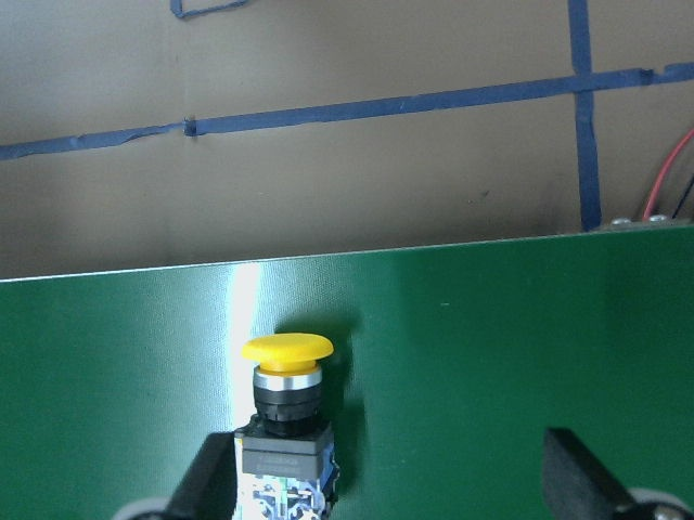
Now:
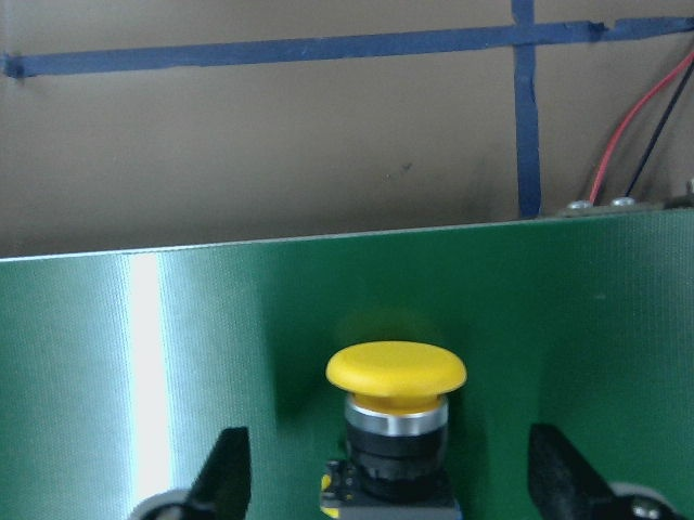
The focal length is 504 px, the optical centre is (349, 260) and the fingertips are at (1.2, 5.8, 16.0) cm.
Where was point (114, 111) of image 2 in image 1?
[260, 157]
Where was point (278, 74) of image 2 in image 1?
[381, 125]
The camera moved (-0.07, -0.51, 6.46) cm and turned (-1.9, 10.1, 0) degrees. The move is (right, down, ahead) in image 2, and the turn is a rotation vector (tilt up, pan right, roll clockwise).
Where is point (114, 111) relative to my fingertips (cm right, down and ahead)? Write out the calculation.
Match in image 1: (260, 157)
Lens distortion: small
With the camera's turn undone = (260, 157) rotated by (1.9, -10.1, 0) degrees = (163, 134)
Shift in x = 163 − 114 = 49 px
Pixels from centre = 163 − 349 = -186 px
Depth = (focal length × move right − pixels from centre × move ahead) / shift = (504 × (-0.07) − (-186) × 6.46) / 49 = (-35.28 − (-1201.56)) / 49 = 1166.28 / 49 = 23.8 cm
Right of the camera = (x − centre x) × depth / focal length = (114 − 349) × 23.8 / 504 = -11.1 cm
Down from the camera = (y − centre y) × depth / focal length = (111 − 260) × 23.8 / 504 = -7.0 cm
From the fingertips = (right, down, depth) − fingertips = (-11.1, -7.0, 23.8) − (1.2, 5.8, 16.0) = (-12.3, -12.8, 7.8) cm
Is that point where the fingertips would close? no
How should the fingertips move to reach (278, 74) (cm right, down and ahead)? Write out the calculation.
Match in image 1: (381, 125)
Lens distortion: small
With the camera's turn undone = (381, 125) rotated by (1.9, -10.1, 0) degrees = (292, 106)
Shift in y = 106 − 74 = 32 px
Pixels from centre = 106 − 260 = -154 px
Depth = (focal length × move down − pixels from centre × move ahead) / shift = (504 × (-0.51) − (-154) × 6.46) / 32 = (-257.04 − (-994.84)) / 32 = 737.8 / 32 = 23.1 cm
Right of the camera = (x − centre x) × depth / focal length = (278 − 349) × 23.1 / 504 = -3.3 cm
Down from the camera = (y − centre y) × depth / focal length = (74 − 260) × 23.1 / 504 = -8.5 cm
From the fingertips = (right, down, depth) − fingertips = (-3.3, -8.5, 23.1) − (1.2, 5.8, 16.0) = (-4.5, -14.3, 7.1) cm
Is that point where the fingertips would close? no
